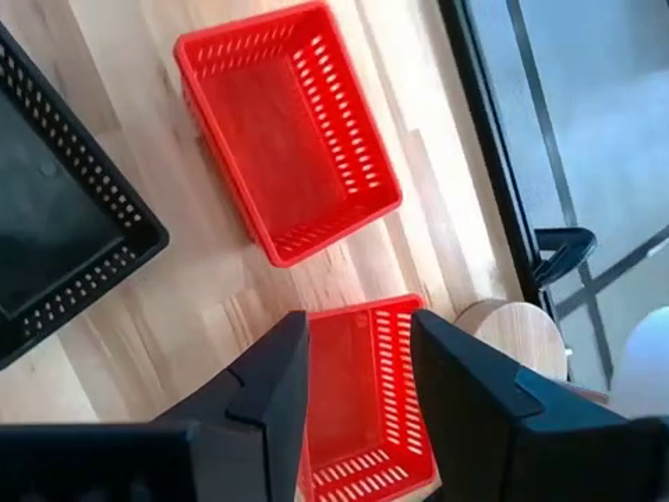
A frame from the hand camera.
The distance from the fingertips to the red basket at (272,88) is 288 mm.
The remaining forward travel before the fingers are even with the black basket at (14,227) is 166 mm.
Relative to the gripper, the black basket at (14,227) is on the left.
